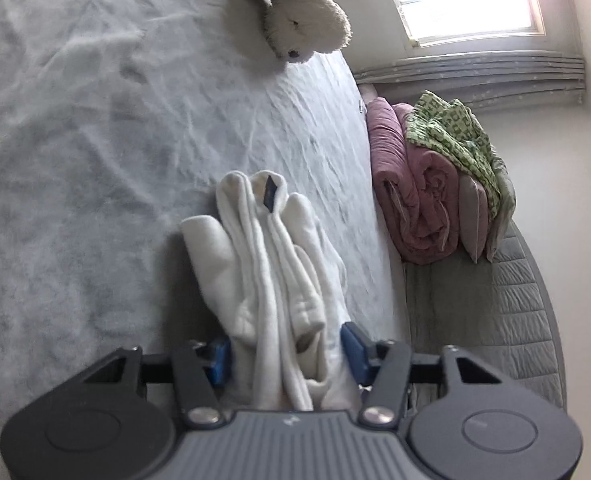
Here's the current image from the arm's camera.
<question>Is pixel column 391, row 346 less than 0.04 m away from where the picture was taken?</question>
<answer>no</answer>
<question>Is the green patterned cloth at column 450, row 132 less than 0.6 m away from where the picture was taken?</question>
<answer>no</answer>
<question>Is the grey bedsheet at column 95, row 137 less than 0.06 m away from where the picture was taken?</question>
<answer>no</answer>
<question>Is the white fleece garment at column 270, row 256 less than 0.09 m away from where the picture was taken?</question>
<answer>no</answer>
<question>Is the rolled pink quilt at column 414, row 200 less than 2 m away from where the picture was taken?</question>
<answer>yes</answer>
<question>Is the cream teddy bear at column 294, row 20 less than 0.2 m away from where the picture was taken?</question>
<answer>no</answer>
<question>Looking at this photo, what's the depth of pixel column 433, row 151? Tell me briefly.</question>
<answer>Somewhere near 0.881 m.</answer>
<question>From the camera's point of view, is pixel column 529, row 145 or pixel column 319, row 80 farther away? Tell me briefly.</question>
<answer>Looks like pixel column 529, row 145.</answer>
